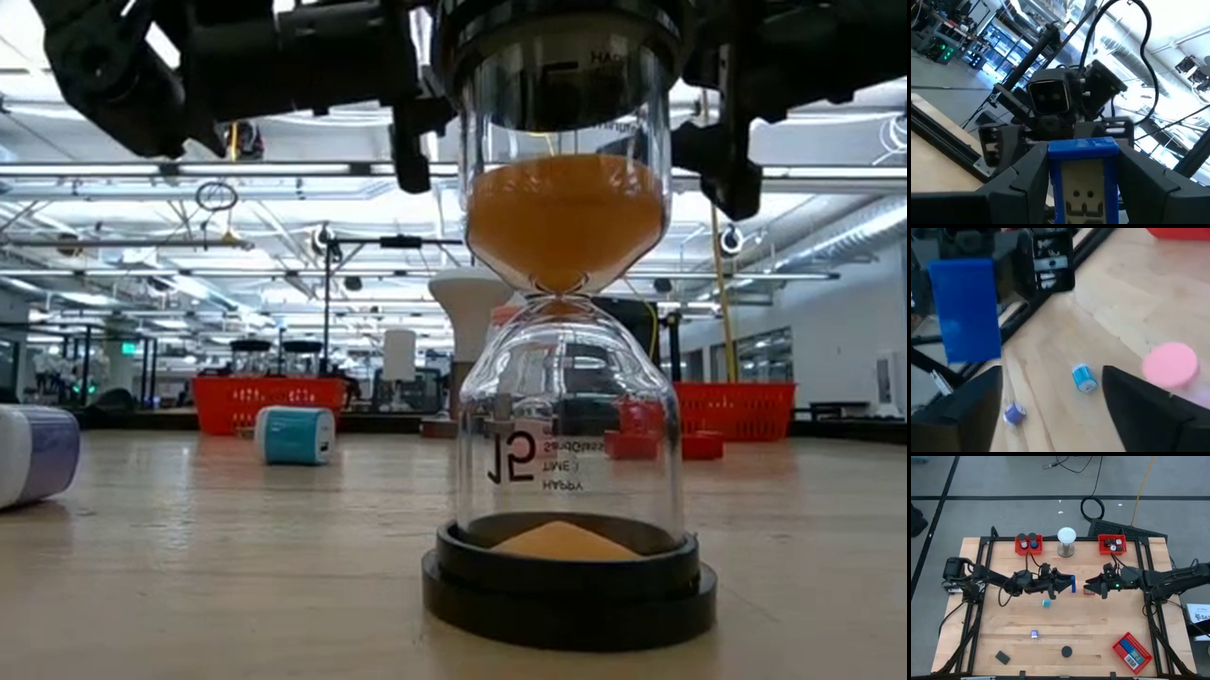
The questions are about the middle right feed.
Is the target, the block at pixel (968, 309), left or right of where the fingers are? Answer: Left
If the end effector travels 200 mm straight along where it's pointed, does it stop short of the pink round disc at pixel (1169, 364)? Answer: No
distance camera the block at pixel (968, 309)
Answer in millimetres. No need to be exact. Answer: 134 mm
